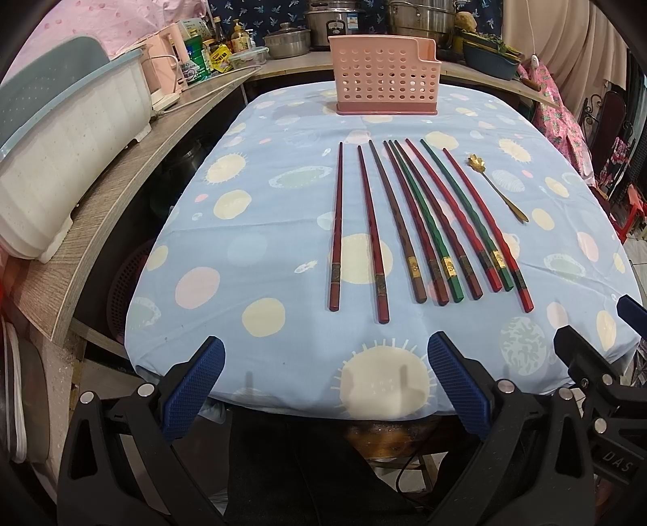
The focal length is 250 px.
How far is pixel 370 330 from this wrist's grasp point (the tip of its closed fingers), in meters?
0.055

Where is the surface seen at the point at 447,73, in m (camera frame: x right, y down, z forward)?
(0.363, -0.554, 0.505)

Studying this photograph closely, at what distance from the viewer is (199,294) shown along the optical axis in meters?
0.205

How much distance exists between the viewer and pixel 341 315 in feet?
0.595

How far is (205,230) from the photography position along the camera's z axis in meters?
0.251

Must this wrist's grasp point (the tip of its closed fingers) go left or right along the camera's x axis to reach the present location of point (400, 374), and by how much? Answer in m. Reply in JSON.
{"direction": "right", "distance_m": 0.052}

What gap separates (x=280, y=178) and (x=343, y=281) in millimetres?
160

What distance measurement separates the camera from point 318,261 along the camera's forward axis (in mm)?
212

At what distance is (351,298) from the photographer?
0.189m

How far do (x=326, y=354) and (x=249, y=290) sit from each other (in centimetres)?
8.5

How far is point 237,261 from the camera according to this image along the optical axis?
222 millimetres

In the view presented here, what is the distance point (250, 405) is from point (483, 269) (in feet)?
0.724

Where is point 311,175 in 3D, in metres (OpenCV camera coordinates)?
(-0.015, -0.102, 0.280)

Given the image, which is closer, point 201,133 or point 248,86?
point 201,133

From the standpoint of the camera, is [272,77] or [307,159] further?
[272,77]

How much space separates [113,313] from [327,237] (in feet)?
1.876

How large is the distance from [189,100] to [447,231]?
59.7 cm

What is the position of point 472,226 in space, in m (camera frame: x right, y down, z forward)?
(0.147, -0.035, 0.213)

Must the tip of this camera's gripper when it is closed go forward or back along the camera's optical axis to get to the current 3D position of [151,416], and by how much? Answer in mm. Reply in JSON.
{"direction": "back", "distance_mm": 82}

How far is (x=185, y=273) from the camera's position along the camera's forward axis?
0.221 meters

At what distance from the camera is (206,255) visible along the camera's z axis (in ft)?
0.758

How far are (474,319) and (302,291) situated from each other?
0.139 meters

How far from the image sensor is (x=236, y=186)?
28.9 cm

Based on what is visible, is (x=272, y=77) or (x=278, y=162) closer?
(x=278, y=162)

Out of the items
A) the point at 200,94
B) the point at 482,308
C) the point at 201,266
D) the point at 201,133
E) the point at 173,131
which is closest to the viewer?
the point at 482,308

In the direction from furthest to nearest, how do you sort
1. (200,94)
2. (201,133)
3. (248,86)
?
(248,86)
(201,133)
(200,94)

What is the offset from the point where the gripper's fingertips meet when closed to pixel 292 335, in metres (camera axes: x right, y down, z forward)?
(-0.023, 0.019, 0.046)
